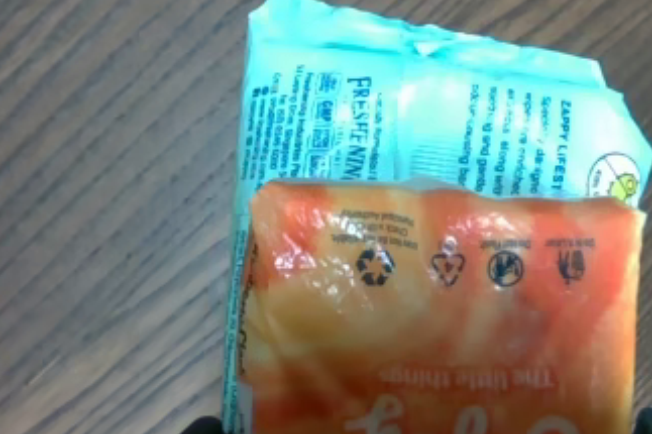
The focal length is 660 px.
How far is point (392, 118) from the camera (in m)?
0.110
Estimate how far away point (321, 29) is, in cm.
12.0
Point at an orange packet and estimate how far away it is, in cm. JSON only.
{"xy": [441, 303], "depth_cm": 8.2}
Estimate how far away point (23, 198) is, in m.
0.209
